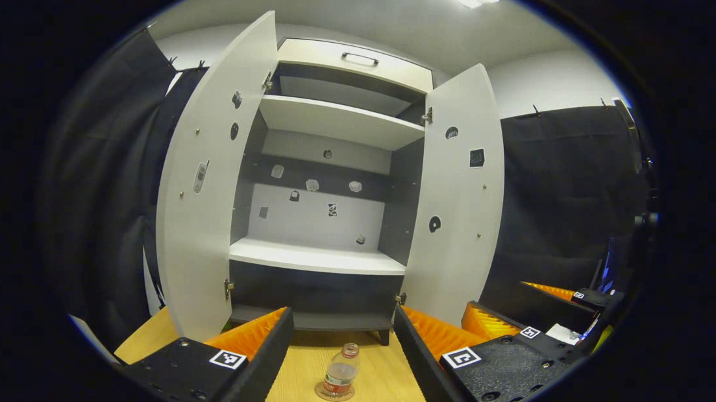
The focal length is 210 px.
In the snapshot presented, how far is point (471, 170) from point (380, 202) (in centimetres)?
45.1

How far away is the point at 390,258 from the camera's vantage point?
25.74 inches

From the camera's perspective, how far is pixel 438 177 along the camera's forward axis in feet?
1.535

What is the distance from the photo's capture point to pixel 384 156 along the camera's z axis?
0.806 m

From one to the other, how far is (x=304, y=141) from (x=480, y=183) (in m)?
0.623

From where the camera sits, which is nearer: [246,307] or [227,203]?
[227,203]

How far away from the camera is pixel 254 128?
0.501 m

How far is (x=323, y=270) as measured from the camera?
1.486ft

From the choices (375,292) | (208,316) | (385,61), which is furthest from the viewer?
(375,292)

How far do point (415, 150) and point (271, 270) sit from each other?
684mm

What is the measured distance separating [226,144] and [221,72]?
0.507ft

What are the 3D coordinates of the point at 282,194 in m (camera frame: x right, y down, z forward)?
(-0.266, -0.026, 0.696)

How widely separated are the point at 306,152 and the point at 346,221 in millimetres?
328

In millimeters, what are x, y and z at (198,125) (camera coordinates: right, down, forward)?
(-206, -118, 196)

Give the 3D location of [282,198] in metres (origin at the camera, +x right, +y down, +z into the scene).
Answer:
(-0.266, -0.013, 0.695)

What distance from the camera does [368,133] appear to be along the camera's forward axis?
0.667 m

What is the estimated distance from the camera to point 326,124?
63.8 centimetres

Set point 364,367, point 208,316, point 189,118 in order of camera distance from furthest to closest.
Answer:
point 364,367, point 208,316, point 189,118

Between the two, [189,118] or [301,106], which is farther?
[301,106]

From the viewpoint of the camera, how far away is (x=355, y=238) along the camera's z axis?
2.488 feet

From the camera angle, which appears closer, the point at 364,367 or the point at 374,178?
the point at 364,367

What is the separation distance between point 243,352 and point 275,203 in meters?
0.666

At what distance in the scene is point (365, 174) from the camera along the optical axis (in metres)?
0.779
